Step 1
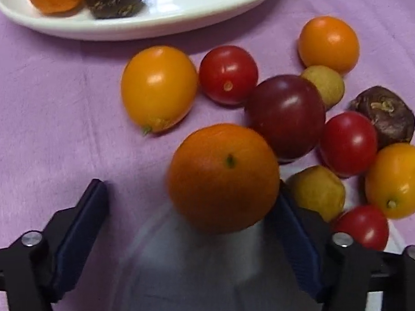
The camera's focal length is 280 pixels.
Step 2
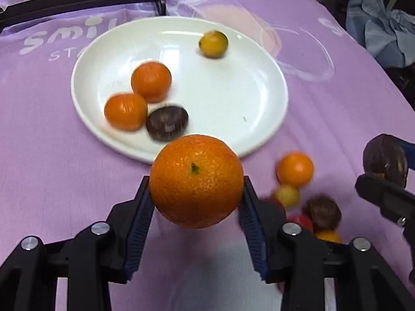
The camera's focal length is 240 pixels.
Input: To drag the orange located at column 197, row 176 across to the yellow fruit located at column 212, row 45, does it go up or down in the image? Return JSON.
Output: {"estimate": "up"}
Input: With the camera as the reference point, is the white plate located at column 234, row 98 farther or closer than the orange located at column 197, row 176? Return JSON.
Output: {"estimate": "farther"}
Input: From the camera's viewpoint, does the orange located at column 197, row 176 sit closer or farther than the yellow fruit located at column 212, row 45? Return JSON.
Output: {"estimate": "closer"}
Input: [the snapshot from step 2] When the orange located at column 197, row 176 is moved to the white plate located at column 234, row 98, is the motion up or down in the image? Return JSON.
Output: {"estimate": "up"}
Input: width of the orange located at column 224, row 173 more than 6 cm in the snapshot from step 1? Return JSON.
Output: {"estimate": false}
